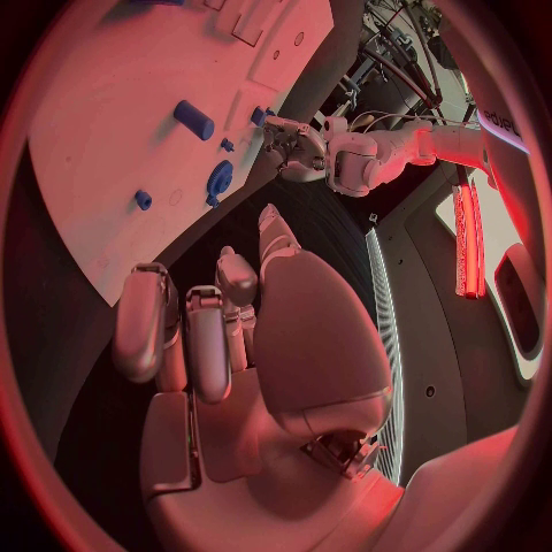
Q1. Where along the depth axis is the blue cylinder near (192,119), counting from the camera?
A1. about 9.1 cm

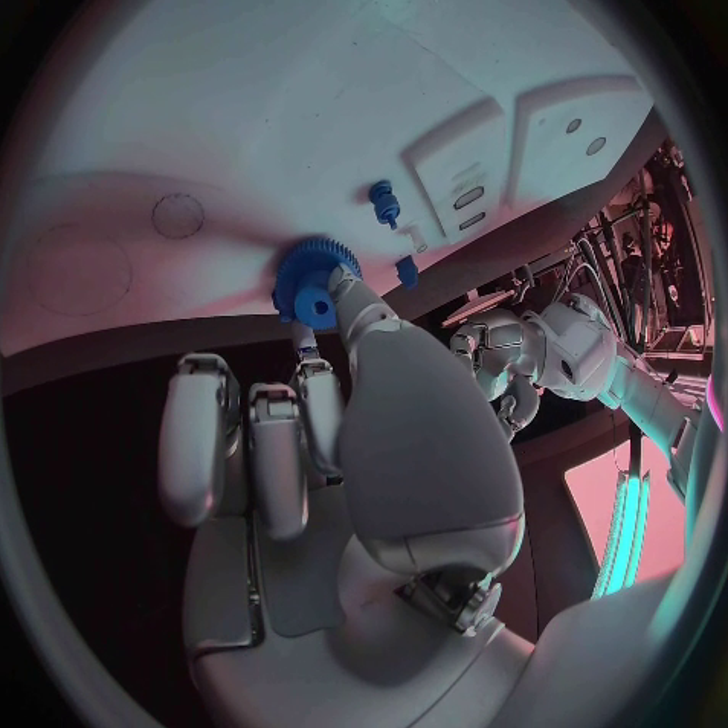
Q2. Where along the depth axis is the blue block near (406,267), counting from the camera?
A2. about 19.6 cm

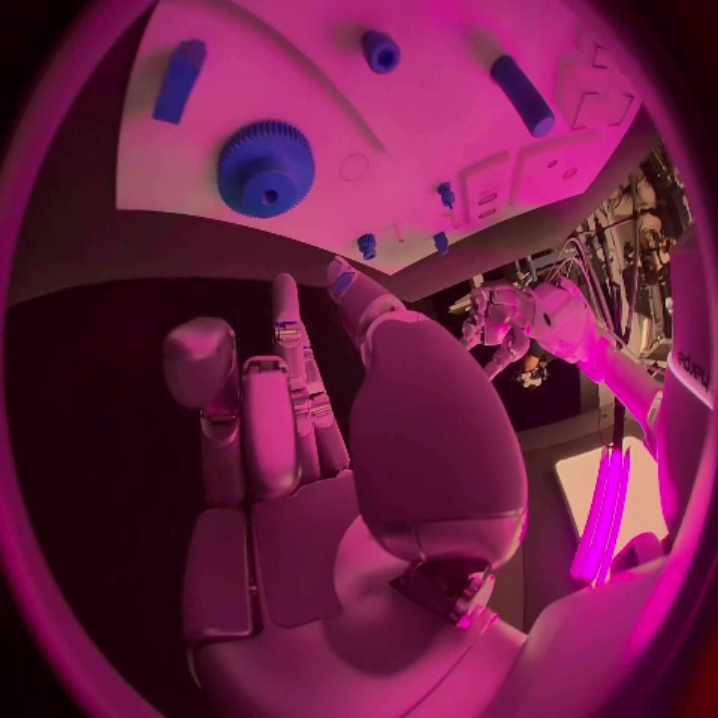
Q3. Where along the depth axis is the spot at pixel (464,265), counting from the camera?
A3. about 46.2 cm

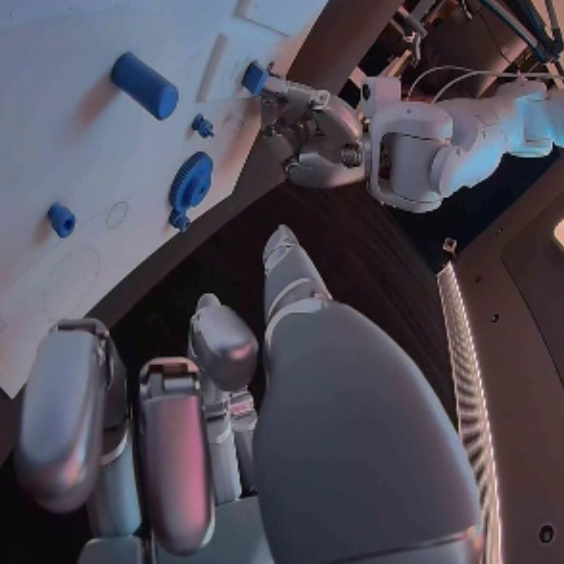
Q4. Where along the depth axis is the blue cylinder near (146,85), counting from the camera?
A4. about 10.8 cm

